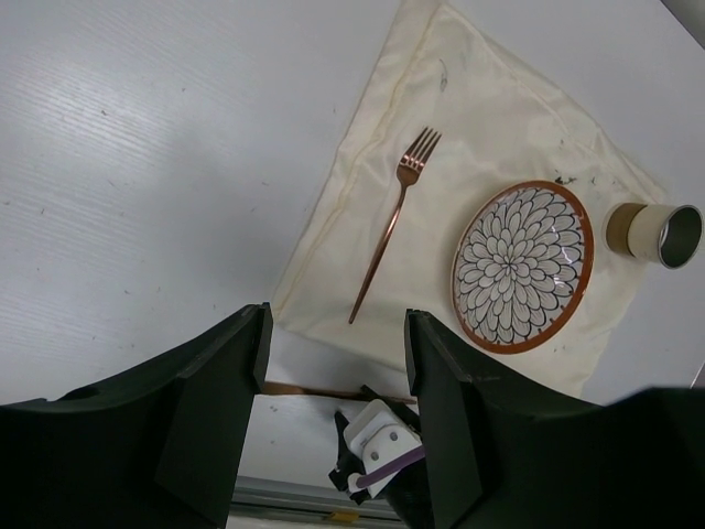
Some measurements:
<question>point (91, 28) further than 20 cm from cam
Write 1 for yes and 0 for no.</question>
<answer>1</answer>
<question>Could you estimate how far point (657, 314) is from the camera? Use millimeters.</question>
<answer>657 mm</answer>
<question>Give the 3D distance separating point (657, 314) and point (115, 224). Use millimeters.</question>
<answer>738 mm</answer>
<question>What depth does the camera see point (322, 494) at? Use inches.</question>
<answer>20.0 in</answer>
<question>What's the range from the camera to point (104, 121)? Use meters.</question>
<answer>0.340 m</answer>
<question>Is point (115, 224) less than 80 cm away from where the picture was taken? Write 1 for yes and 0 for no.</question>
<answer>1</answer>
